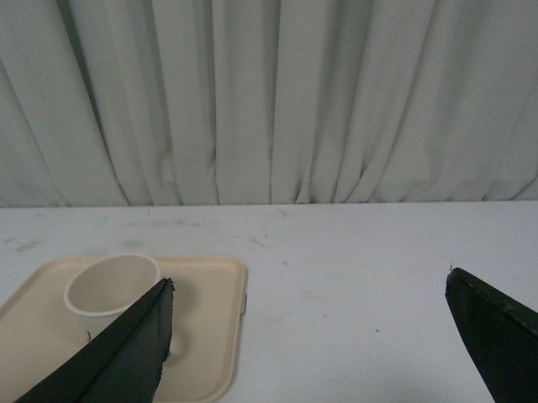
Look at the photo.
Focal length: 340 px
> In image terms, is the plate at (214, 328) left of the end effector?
yep
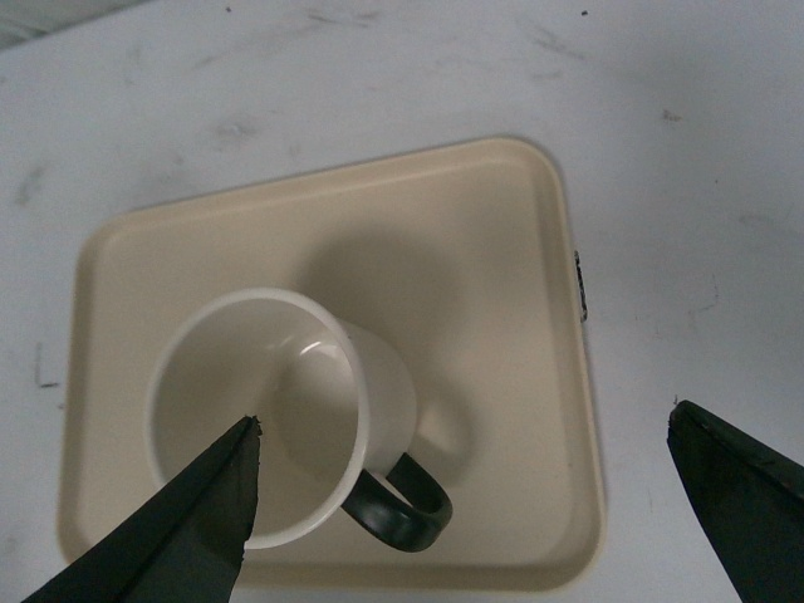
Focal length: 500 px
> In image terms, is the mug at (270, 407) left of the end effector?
yep
